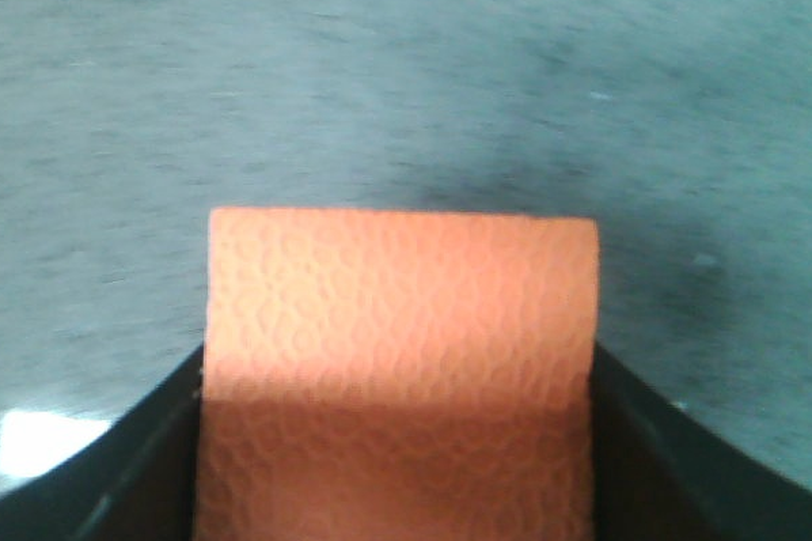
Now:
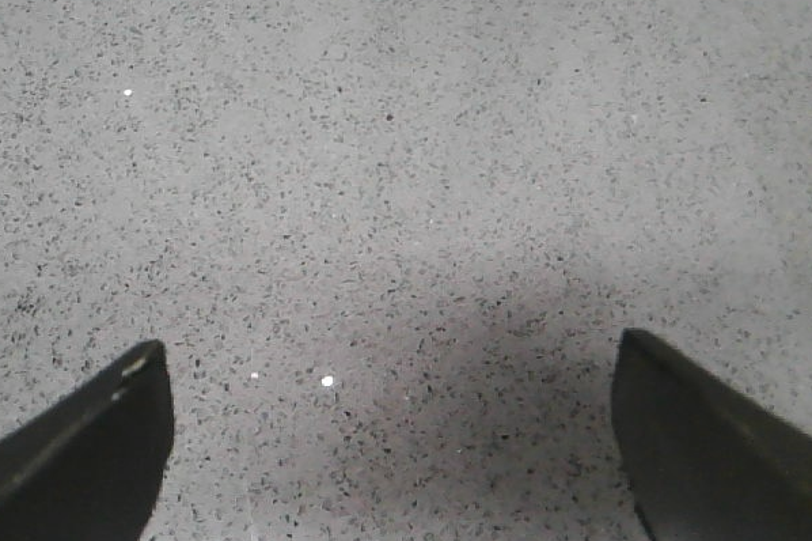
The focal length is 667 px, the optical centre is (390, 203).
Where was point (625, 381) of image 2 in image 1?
on the gripper
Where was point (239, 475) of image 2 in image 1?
out of view
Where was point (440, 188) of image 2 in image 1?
out of view
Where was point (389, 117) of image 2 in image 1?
out of view
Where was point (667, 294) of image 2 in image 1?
out of view
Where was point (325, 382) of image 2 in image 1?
out of view
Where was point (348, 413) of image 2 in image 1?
out of view
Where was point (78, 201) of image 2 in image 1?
out of view
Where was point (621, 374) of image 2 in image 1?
on the gripper
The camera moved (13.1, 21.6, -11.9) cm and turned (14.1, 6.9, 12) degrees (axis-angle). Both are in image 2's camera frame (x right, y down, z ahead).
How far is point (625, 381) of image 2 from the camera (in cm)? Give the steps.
Match in image 1: it moves with the camera, so can't triangulate
Estimated depth ≈ 11.1 cm
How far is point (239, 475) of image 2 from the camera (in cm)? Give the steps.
Match in image 1: out of view, so can't triangulate
Estimated depth ≈ 24.7 cm
